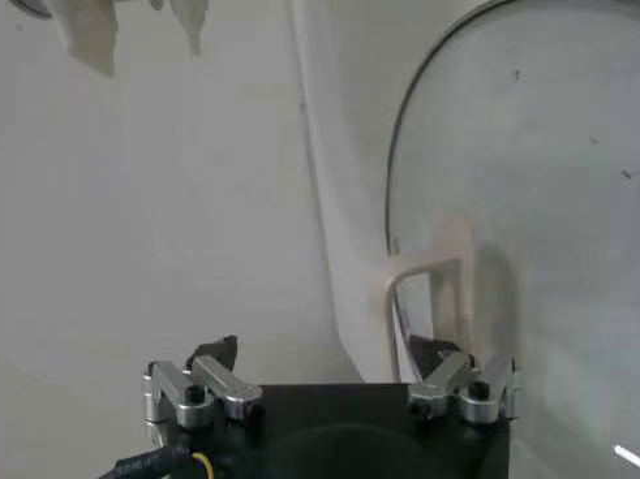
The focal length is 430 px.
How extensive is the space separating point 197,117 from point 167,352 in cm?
32.6

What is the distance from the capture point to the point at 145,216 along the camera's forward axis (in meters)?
0.554

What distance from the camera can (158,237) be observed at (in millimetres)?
563

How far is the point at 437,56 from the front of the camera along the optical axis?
0.810ft

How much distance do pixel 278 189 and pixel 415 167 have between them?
12.79 inches

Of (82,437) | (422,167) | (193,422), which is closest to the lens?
(193,422)

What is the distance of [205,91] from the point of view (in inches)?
21.44

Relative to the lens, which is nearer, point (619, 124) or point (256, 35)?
point (619, 124)

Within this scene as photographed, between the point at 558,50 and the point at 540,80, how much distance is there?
1.3cm

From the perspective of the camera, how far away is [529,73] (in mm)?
184

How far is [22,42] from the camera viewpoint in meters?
0.477

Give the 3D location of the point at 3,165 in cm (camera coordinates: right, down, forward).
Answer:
(-38.2, -8.9, 49.5)

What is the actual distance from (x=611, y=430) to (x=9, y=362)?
0.647 metres

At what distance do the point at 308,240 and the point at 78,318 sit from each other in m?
0.330

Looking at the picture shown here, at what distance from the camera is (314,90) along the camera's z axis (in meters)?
0.517

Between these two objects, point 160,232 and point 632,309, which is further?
point 160,232

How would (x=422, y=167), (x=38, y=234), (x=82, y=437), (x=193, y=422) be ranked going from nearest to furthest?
1. (x=193, y=422)
2. (x=422, y=167)
3. (x=38, y=234)
4. (x=82, y=437)

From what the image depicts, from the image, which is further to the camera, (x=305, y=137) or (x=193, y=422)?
(x=305, y=137)

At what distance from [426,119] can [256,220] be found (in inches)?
14.37

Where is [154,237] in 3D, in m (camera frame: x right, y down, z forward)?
(-0.221, -0.003, 0.562)

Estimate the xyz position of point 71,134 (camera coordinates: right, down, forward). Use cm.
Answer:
(-30.5, -12.8, 51.0)

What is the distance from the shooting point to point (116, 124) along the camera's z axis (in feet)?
1.713

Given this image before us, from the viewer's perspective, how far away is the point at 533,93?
0.606ft
